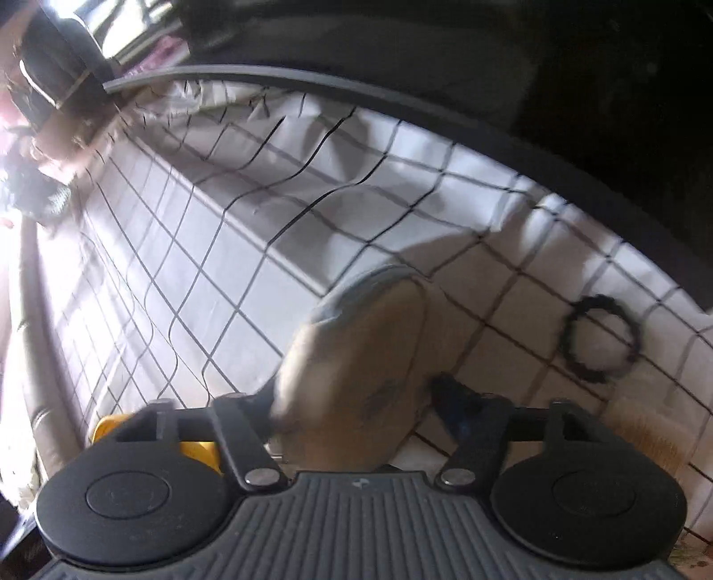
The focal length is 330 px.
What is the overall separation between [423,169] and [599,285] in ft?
0.429

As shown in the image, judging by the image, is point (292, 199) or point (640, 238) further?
point (292, 199)

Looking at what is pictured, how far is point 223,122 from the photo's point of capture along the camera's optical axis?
24.7 centimetres

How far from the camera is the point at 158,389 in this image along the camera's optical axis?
0.237 metres

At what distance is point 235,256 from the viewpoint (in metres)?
0.191

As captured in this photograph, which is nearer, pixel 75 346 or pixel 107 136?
pixel 75 346

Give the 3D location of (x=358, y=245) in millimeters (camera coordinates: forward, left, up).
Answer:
(171, 1, 29)

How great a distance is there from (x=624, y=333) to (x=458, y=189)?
135mm

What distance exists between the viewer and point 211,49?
0.557 feet

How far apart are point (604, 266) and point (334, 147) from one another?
193 millimetres

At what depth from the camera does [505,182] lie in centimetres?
17.2

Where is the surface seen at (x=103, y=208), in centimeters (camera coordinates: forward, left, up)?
(29.0, 29.5, 10.7)

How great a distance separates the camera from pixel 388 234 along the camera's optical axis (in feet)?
0.565

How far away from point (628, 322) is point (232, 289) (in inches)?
9.44

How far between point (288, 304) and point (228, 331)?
0.047m

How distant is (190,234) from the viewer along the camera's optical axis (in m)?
0.211

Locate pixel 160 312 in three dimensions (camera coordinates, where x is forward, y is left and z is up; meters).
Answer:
(0.219, 0.150, -0.009)

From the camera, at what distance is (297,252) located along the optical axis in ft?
0.570

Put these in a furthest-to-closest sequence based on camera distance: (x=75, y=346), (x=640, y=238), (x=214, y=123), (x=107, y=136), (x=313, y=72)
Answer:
(x=107, y=136), (x=75, y=346), (x=214, y=123), (x=313, y=72), (x=640, y=238)

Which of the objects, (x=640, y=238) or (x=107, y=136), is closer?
(x=640, y=238)

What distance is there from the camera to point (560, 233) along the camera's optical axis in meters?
0.157

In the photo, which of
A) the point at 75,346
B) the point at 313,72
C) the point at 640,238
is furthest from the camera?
the point at 75,346

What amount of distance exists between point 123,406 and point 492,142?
0.347 metres
